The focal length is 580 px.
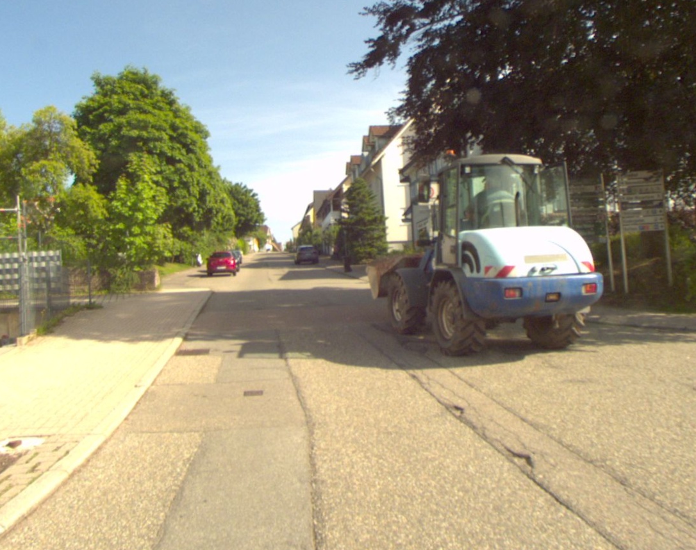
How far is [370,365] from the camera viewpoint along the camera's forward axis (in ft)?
26.4

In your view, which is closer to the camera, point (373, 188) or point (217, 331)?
point (217, 331)

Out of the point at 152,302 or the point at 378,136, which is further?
the point at 378,136

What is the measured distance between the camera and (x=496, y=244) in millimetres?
7120

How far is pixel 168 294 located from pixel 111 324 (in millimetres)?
8111

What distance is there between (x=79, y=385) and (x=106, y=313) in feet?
26.7

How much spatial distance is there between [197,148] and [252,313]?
1770 cm

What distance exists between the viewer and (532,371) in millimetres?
7586

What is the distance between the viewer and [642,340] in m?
9.79

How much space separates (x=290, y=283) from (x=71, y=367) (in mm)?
17983

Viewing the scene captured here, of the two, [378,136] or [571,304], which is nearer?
[571,304]

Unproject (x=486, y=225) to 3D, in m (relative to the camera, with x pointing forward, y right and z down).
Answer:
(7.69, 1.77, -0.64)

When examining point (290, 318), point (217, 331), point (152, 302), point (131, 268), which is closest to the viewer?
point (217, 331)

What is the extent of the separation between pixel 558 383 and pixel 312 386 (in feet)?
9.46

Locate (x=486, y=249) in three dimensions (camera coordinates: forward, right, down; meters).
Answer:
(7.07, 1.63, -0.30)

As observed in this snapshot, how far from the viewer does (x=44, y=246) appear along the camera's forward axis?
24.2 meters

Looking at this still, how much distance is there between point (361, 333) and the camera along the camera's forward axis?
11.0 m

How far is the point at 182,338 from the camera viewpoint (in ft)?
35.8

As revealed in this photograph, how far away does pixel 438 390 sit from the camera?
674 cm

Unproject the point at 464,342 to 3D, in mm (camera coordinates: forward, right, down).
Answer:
(7294, 1407, 831)

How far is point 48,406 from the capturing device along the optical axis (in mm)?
6192

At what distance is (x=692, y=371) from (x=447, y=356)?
9.59 feet

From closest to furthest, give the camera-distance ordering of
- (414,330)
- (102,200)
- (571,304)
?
(571,304), (414,330), (102,200)
